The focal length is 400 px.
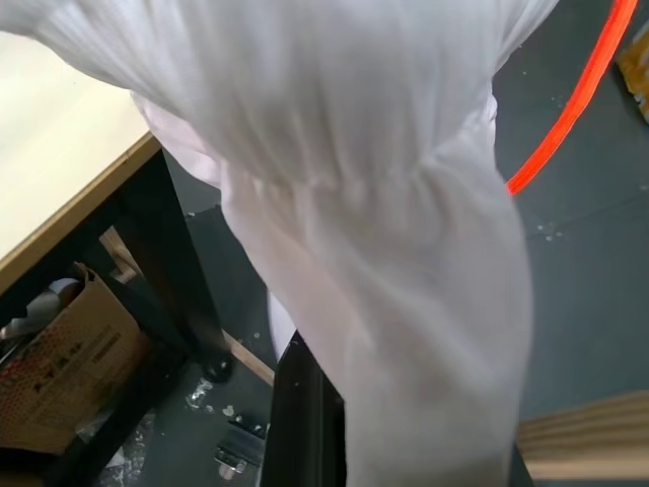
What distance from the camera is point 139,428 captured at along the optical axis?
80.6cm

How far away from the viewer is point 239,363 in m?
0.889

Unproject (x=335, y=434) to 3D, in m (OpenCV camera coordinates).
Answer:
(0.002, 0.028, 0.057)

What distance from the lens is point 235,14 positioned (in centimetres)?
7.6

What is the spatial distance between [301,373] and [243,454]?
2.633ft

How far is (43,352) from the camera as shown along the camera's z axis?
562 mm

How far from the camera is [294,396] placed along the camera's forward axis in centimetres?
6.1

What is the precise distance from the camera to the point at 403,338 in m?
0.064

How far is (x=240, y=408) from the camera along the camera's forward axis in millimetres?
839

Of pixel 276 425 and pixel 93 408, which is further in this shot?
pixel 93 408

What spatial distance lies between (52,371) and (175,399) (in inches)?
11.82

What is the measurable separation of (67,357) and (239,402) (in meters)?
0.363

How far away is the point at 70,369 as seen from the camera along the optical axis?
2.049 ft

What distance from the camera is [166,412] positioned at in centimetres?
82.7

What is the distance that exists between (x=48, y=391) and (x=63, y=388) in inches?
1.05

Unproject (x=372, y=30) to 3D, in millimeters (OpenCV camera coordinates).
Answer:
(10, -40, 75)

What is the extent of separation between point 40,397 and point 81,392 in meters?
0.079

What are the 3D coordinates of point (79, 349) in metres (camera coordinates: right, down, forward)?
(-0.381, 0.168, 0.621)

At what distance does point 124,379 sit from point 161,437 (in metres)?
0.154
